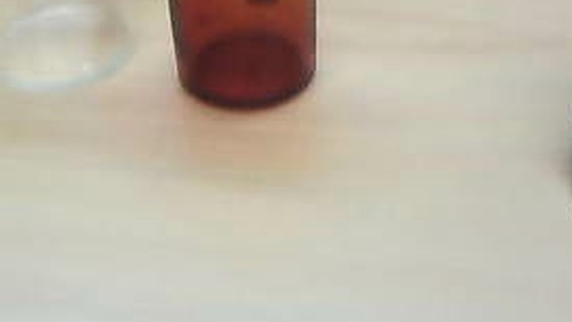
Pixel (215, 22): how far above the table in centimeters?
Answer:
3.5 centimetres
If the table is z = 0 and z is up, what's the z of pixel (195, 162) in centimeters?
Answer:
0.0 centimetres
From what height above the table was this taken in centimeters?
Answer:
20.3 centimetres
